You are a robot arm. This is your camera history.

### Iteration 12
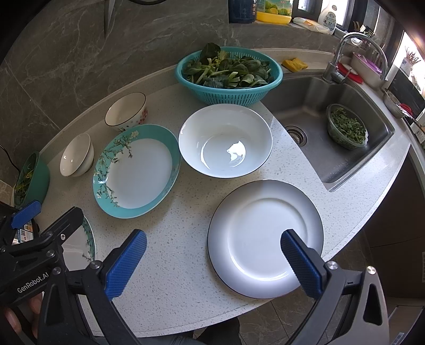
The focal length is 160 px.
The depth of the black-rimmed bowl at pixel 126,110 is 0.388m.
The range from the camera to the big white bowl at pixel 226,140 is 0.330m.

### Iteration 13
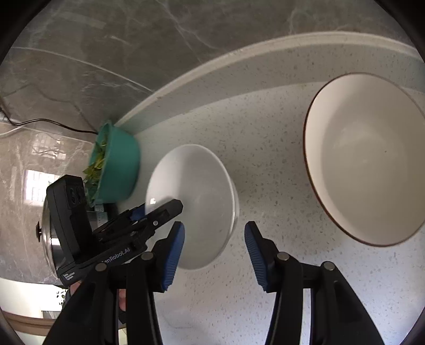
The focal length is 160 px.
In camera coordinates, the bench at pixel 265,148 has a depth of 0.162m.

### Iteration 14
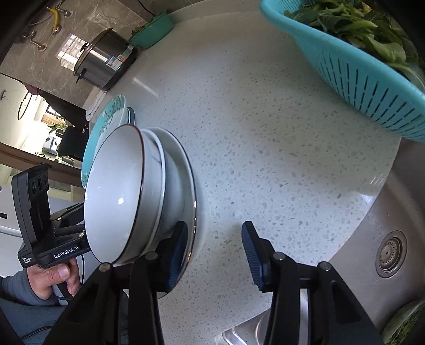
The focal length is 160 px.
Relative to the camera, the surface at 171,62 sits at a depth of 0.268m.
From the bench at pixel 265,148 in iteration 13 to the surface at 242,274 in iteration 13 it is 0.138m.
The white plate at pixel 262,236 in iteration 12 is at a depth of 0.254m.

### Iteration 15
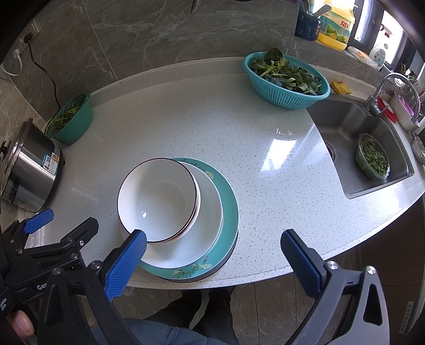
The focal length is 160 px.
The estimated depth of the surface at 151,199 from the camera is 0.223m.
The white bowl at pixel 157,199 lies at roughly 0.225m from the camera.
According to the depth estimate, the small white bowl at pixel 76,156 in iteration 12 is 0.340m from the camera.
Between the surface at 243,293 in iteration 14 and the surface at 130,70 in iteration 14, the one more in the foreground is the surface at 243,293 in iteration 14.
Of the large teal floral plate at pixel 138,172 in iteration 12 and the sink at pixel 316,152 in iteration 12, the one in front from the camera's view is the large teal floral plate.
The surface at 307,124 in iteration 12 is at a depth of 0.603m.
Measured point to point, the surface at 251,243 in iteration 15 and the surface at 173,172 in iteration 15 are 0.171m apart.
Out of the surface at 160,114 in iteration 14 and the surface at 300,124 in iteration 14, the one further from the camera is the surface at 160,114 in iteration 14.
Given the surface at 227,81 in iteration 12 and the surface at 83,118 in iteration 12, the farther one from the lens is the surface at 83,118 in iteration 12.
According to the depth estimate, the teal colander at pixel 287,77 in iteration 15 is 0.329m from the camera.
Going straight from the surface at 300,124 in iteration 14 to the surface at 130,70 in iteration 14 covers 0.593m.
